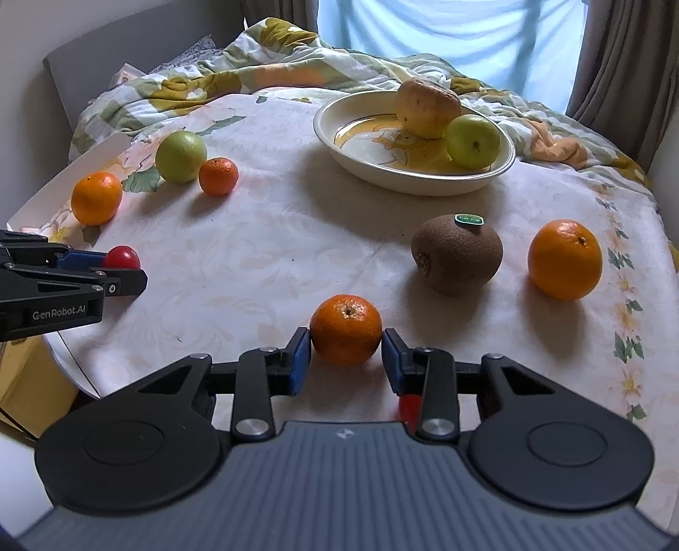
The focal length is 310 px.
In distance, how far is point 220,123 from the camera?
0.358m

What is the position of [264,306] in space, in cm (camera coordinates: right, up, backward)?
(-4.8, -2.7, -18.5)

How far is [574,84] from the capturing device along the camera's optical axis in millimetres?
898

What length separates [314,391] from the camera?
15.1 centimetres

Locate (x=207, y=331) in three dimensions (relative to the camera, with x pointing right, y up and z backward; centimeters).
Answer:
(-8.0, -4.2, -17.2)

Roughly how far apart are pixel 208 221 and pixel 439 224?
0.172 meters

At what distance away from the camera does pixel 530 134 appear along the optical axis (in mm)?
646

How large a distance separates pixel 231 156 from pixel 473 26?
1380 millimetres

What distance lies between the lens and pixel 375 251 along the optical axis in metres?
0.213

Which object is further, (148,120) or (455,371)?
(148,120)

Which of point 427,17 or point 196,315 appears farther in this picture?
point 427,17

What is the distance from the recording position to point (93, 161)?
276mm

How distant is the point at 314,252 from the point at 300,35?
1062mm

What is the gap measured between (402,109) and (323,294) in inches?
8.30

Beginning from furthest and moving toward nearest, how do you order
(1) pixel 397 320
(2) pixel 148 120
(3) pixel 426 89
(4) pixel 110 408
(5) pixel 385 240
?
(2) pixel 148 120
(3) pixel 426 89
(5) pixel 385 240
(1) pixel 397 320
(4) pixel 110 408

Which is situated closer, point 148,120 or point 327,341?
point 327,341

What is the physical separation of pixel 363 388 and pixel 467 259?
0.292 ft

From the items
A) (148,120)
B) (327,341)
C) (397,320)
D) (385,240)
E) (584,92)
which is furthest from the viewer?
(584,92)

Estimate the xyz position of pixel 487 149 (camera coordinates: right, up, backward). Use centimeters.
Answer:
(12.5, 9.6, -24.2)

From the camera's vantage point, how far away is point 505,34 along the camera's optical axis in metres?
0.986

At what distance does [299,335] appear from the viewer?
0.410ft

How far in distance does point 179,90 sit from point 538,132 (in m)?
1.099

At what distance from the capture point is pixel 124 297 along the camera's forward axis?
0.607ft
